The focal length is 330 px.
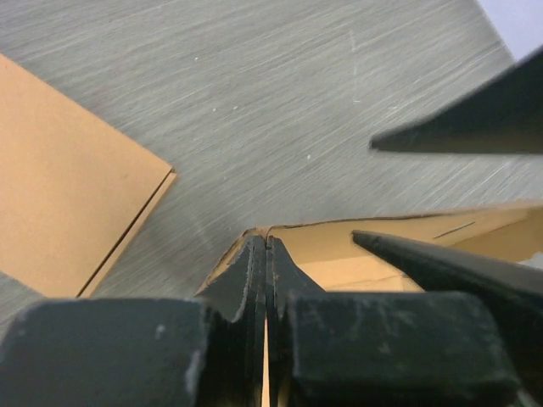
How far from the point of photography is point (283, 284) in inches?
3.57

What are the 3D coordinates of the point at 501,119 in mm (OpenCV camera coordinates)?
(64, -24, 92)

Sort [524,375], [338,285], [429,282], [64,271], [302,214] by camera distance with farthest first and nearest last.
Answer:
[302,214] → [338,285] → [64,271] → [429,282] → [524,375]

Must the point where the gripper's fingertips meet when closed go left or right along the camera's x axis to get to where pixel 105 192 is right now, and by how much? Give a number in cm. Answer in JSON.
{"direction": "left", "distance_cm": 12.7}

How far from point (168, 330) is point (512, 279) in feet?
0.30

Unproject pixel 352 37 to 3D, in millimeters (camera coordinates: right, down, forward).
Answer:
(97, -202, 399)

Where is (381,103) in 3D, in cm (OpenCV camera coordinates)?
(12.8, -12.0, 39.1)

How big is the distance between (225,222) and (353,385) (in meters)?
0.29

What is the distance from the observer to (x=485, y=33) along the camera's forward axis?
18.46 inches

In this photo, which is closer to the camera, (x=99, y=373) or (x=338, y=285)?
(x=99, y=373)

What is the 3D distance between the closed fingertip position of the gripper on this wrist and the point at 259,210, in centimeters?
17.5

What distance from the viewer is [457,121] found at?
106mm

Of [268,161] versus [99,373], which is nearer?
[99,373]

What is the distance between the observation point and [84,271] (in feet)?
0.80

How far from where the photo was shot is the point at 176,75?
0.33 metres

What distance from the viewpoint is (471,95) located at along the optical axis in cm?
10.2

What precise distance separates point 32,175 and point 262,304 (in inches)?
9.61

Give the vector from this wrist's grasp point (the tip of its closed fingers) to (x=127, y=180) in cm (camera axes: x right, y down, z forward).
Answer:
(-11.2, -3.8, 11.5)

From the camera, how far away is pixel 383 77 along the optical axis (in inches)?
15.76

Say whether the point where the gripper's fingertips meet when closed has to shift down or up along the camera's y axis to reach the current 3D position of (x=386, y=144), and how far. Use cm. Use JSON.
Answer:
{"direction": "up", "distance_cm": 4.4}

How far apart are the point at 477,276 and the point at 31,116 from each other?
1.000 ft

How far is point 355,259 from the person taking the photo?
1.015 feet

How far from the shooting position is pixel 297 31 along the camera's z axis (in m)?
0.38

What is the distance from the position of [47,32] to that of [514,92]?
0.36m

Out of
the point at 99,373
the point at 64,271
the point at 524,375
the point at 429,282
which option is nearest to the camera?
the point at 99,373

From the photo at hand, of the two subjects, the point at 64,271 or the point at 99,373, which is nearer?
the point at 99,373

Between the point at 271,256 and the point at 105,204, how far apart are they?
190 mm
